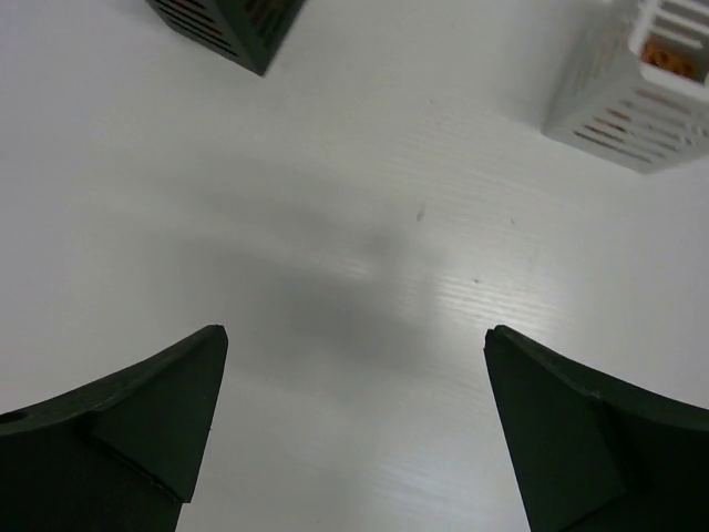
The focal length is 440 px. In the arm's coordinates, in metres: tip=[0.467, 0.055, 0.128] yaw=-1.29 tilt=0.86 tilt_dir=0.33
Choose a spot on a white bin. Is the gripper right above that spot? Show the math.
White bin: at (628, 111)
Going straight down, the gripper lands at: (369, 303)
Offset right in the picture ≈ 0.131 m
Offset up in the picture ≈ 0.098 m
Picture right, in the arm's axes = (cos(yaw), sin(yaw)) = (cos(-1.29), sin(-1.29)) = (0.277, -0.961)
Picture up, in the arm's axes = (-sin(yaw), cos(yaw)) = (0.961, 0.277)
Move = offset right × picture right + offset up × picture up = 0.131 × (0.277, -0.961) + 0.098 × (0.961, 0.277) = (0.130, -0.099) m
Goal = tip + move = (0.467, 0.055) + (0.130, -0.099) = (0.597, -0.044) m
Distance to move = √(0.130² + (-0.099)²) = 0.163 m
Lined up (within 0.02 m)? 0.163 ≥ 0.02, so no
